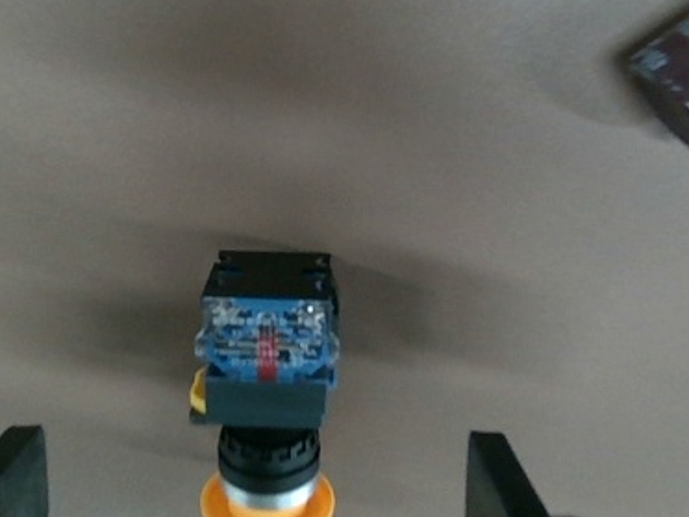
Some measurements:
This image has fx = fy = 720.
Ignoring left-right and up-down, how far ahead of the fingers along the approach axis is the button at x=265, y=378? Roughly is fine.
about 2 cm
